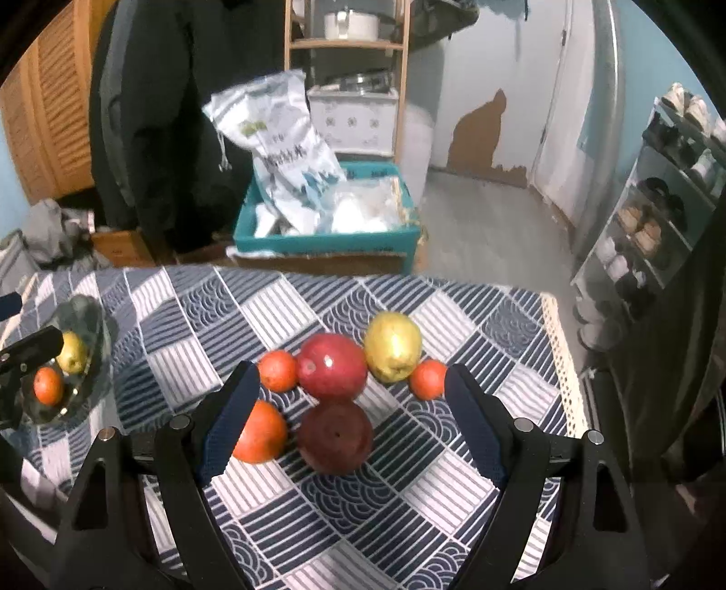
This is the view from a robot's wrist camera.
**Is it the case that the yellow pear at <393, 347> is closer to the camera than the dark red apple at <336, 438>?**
Nope

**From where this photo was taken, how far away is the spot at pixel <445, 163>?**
144.6 centimeters

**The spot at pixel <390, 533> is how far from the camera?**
19.3 centimeters

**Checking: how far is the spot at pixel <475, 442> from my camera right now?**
7.8 centimeters

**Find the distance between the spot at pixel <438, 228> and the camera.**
110.6 centimeters

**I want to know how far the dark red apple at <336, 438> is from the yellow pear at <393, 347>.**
10.2 centimeters

